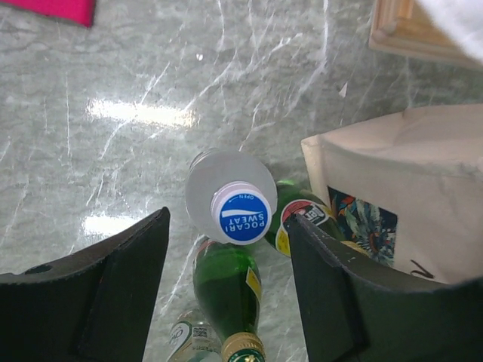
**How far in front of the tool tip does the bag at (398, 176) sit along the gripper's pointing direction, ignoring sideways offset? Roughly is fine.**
5 centimeters

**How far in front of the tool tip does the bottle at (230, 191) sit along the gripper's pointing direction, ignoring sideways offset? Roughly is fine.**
1 centimeter

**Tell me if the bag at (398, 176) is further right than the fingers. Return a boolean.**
True

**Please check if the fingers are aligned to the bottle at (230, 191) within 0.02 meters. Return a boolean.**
True

